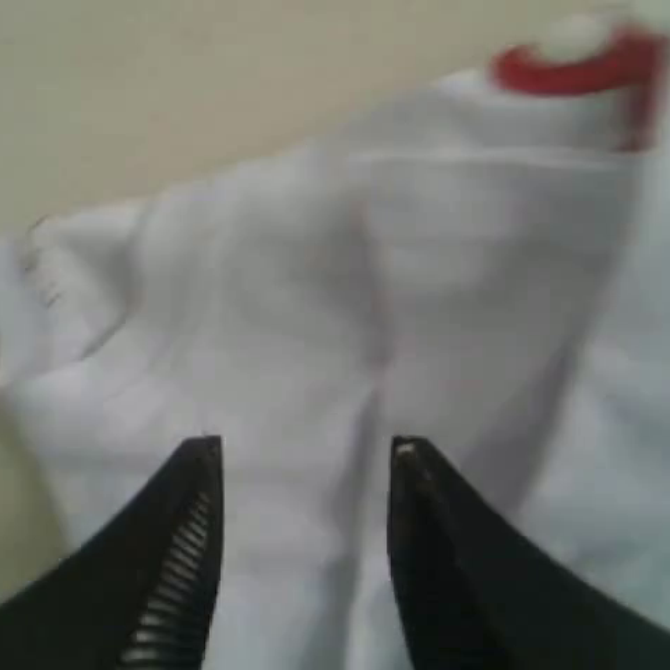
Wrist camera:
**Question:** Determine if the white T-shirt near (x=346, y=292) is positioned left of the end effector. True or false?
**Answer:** false

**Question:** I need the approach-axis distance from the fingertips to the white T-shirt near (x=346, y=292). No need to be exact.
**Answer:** roughly 3 in

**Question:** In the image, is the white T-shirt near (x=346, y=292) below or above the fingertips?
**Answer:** above

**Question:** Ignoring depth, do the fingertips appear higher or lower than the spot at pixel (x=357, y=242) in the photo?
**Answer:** lower

